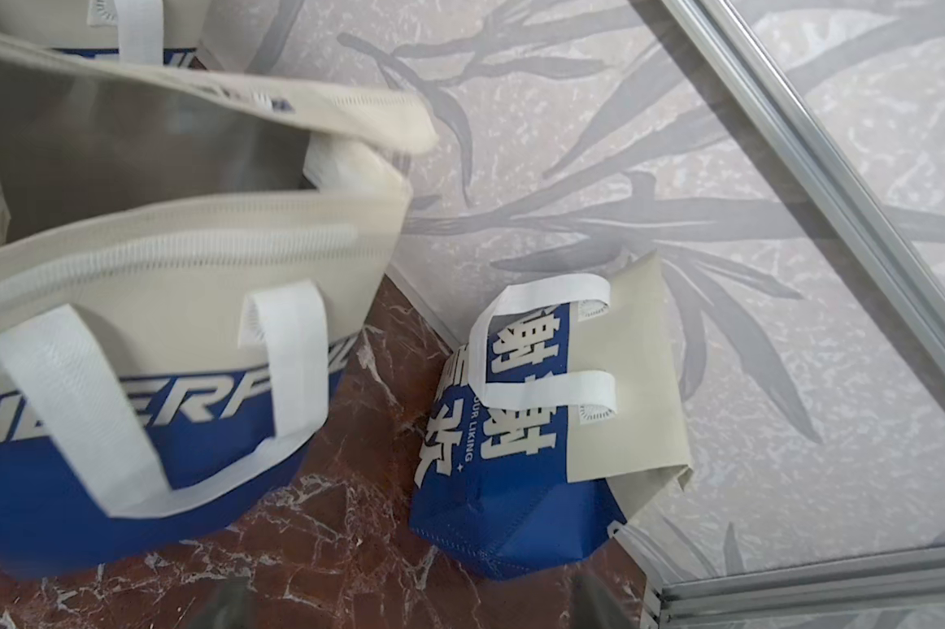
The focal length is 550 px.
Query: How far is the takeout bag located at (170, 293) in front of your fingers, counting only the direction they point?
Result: Approximately 91 millimeters
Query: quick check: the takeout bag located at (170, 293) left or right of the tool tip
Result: Left
